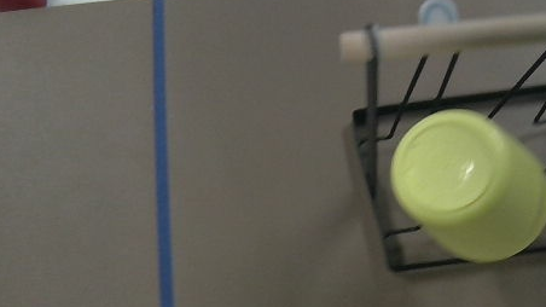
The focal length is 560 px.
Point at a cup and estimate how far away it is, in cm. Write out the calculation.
Pixel: (468, 180)
Edges: (428, 231), (514, 139)
Span in the image = sqrt((514 - 428)^2 + (231 - 139)^2) = 126 px
Actual span ≈ 6.1 cm
Distance = focal length * actual span / span in the image = 560 * 6.1 / 126 = 27.1 cm
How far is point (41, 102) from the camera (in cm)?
46.4
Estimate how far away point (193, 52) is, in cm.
47.1
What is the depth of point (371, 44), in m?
0.262
